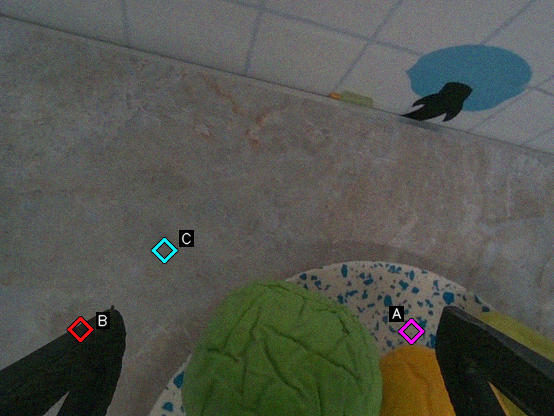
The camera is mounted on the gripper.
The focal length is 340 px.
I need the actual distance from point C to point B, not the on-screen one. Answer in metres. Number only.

0.093

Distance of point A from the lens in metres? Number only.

0.188

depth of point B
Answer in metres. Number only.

0.078

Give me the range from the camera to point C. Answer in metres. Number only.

0.171

